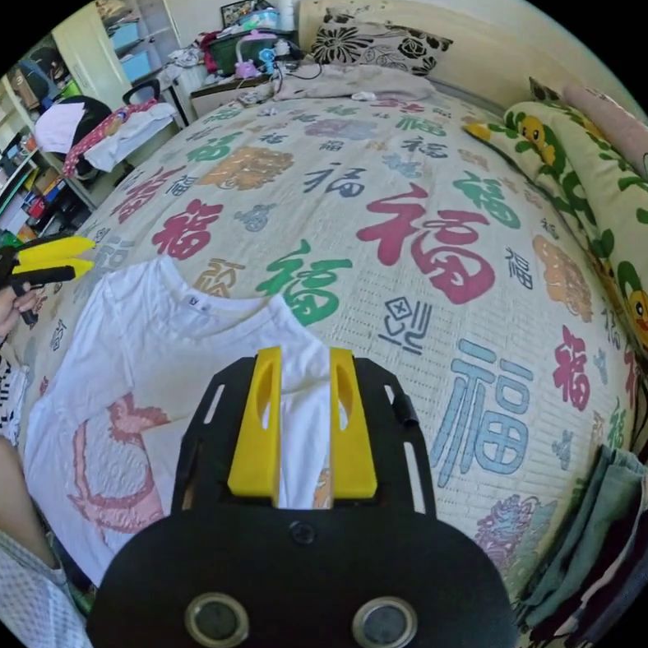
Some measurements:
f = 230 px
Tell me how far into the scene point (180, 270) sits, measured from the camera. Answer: 349 mm.
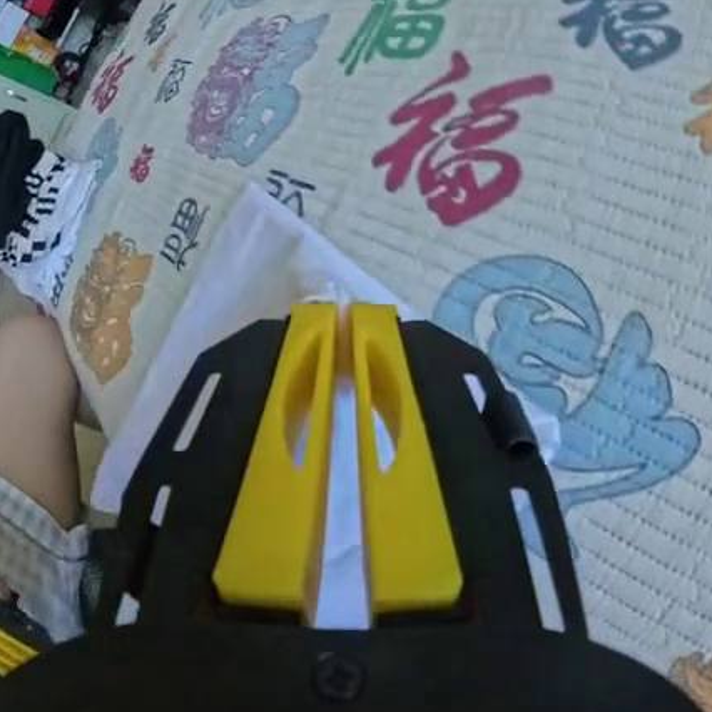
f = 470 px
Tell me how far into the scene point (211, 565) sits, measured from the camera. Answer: 64 mm.
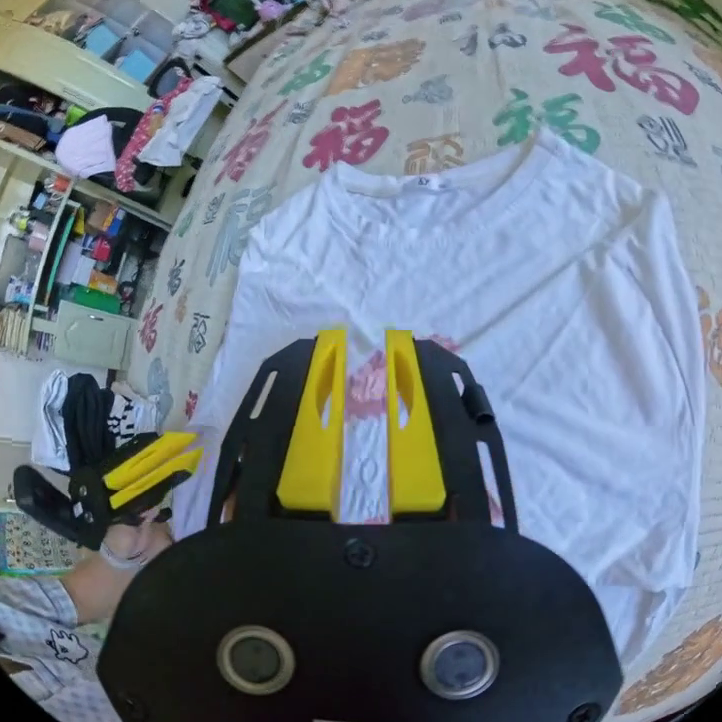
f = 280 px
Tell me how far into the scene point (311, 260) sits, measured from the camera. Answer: 282 mm.
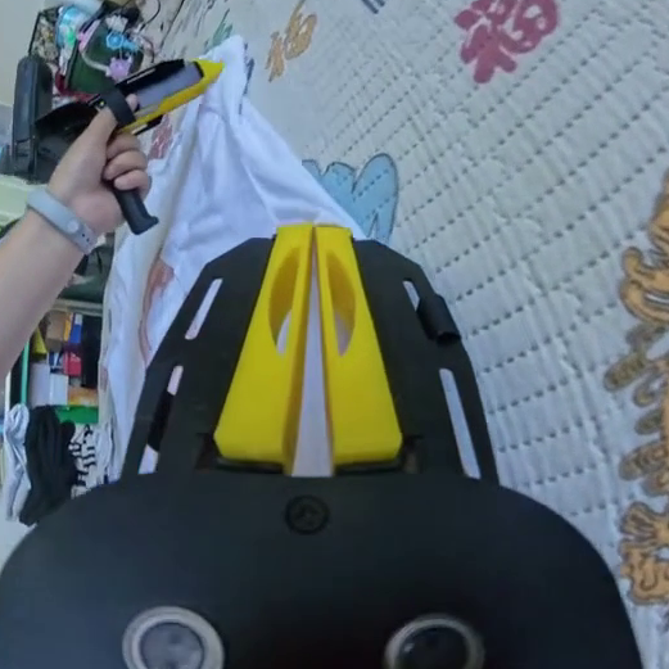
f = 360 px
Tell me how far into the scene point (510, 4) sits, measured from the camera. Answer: 110 mm.
